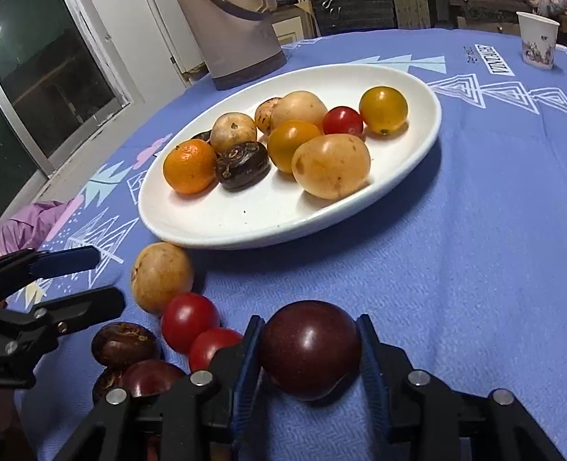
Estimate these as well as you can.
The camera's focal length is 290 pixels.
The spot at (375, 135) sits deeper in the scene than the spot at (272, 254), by 3.6 centimeters.
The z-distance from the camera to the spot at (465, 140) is 18.4 centimeters.
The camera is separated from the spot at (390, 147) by 19.3 centimeters.
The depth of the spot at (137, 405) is 6.7 centimeters.
